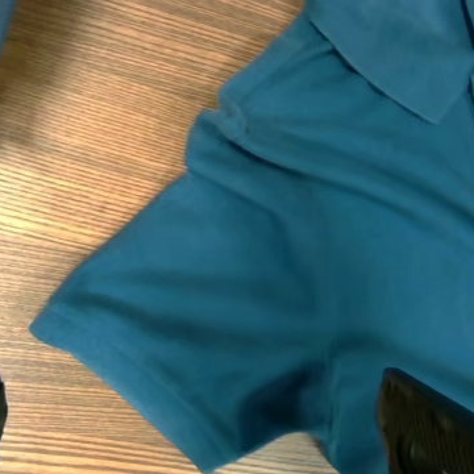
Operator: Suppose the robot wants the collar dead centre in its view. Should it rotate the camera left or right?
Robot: right
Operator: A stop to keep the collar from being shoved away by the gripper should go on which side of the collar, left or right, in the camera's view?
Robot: right
